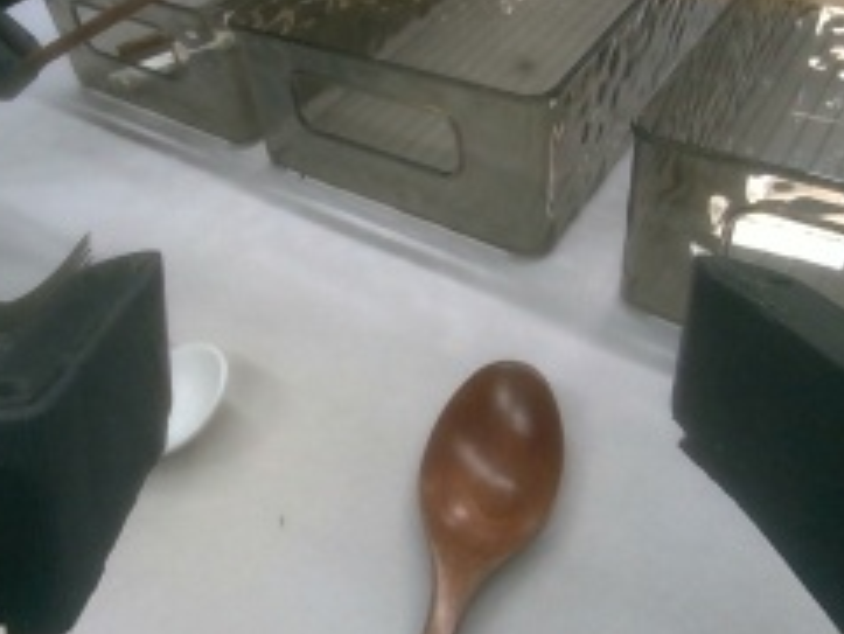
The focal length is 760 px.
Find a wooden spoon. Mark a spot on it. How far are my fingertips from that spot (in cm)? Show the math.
Where the fingertips would meet: pixel (412, 305), depth ≈ 11.2 cm
Wooden spoon: pixel (481, 499), depth ≈ 21.9 cm
Ahead = object depth - fingertip depth = 21.9 - 11.2 = 10.7 cm
Right of the fingertips ≈ 2.9 cm
Down from the fingertips ≈ 6.4 cm
Distance = √(ahead² + right² + down²) = √(10.7² + 2.9² + 6.4²) = 12.8 cm
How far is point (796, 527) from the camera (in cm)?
8.0
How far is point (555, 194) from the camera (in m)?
0.29
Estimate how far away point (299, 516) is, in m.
0.24
